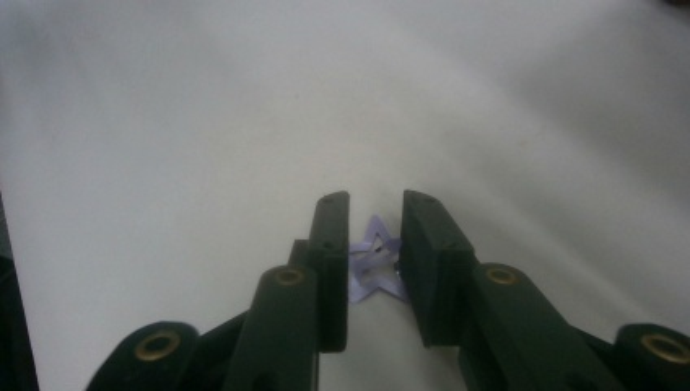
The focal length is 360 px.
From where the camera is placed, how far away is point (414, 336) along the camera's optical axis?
0.107 m

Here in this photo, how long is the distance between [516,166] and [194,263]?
0.123m

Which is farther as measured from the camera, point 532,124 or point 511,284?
point 532,124

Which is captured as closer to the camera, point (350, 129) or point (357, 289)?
point (357, 289)

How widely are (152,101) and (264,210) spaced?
3.77 inches

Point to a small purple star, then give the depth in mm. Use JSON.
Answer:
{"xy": [366, 287], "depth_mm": 115}

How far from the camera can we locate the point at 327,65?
0.525ft

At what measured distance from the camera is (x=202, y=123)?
0.165 m

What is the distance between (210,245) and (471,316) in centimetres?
10.3

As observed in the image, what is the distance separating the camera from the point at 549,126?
0.124 meters

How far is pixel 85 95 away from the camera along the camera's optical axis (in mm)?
196

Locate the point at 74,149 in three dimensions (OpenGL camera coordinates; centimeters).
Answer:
(-13.8, 2.4, -18.0)

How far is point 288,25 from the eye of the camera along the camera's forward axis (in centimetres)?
17.8

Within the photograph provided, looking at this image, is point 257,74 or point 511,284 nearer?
point 511,284

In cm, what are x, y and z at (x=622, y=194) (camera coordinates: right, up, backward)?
(8.6, 0.0, -10.9)

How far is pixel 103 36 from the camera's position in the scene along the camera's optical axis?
0.707ft

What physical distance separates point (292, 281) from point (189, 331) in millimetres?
19

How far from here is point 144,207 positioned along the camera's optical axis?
0.152m
